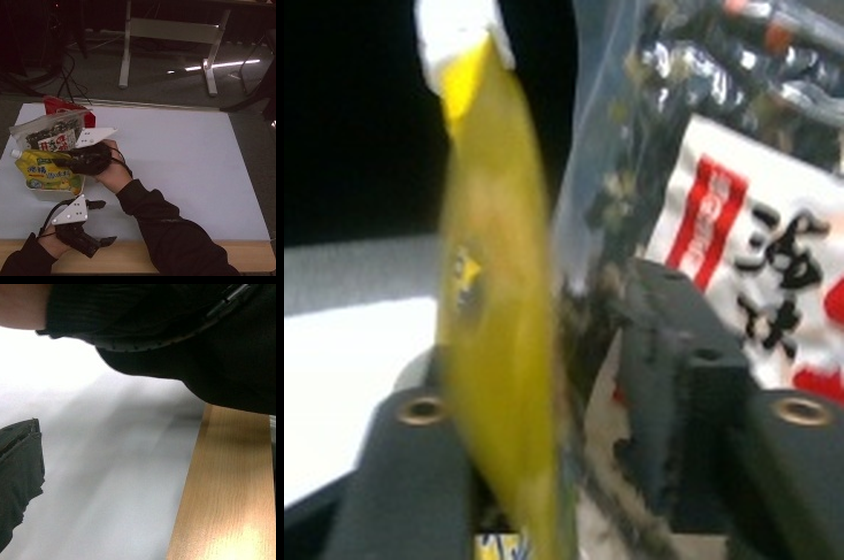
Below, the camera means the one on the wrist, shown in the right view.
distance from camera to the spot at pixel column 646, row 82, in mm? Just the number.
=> 149
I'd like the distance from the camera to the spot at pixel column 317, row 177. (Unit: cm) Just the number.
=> 115.8
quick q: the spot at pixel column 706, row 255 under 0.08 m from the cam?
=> Nope
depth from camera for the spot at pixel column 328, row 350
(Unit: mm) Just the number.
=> 338
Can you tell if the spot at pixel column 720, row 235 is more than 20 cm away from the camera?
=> Nope
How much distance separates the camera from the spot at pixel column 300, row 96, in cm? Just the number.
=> 104.0
